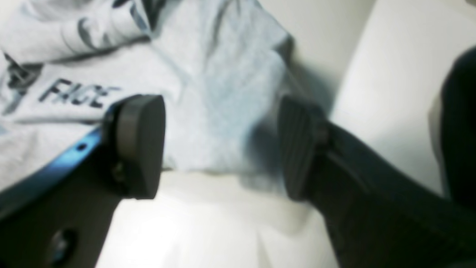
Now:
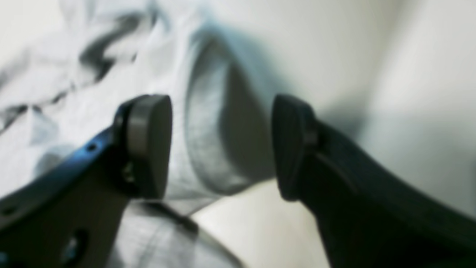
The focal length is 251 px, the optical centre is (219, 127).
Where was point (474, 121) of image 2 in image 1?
[403, 81]
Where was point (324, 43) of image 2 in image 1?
[291, 35]
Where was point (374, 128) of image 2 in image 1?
[334, 92]
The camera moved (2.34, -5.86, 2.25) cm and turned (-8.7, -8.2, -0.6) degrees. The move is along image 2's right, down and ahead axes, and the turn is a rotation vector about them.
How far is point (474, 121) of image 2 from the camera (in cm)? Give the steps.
In image 1: (403, 81)
Lens distortion: small
Without the rotation = (403, 81) rotated by (8.7, 8.2, 0.6) degrees = (476, 33)
Parallax in y = 33 - 121 = -88 px
Pixels from centre = 33 - 127 = -94 px
Depth = (focal length * move down - pixels from centre * move ahead) / parallax = (251 * (-5.86) - (-94) * 2.25) / (-88) = (-1470.86 - (-211.5)) / (-88) = -1259.36 / (-88) = 14.3 cm
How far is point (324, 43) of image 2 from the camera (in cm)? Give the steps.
In image 1: (291, 35)
Lens distortion: small
Without the rotation = (291, 35) rotated by (8.7, 8.2, 0.6) degrees = (340, -17)
Parallax in y = -17 - 43 = -60 px
Pixels from centre = -17 - 127 = -144 px
Depth = (focal length * move down - pixels from centre * move ahead) / parallax = (251 * (-5.86) - (-144) * 2.25) / (-60) = (-1470.86 - (-324)) / (-60) = -1146.86 / (-60) = 19.1 cm
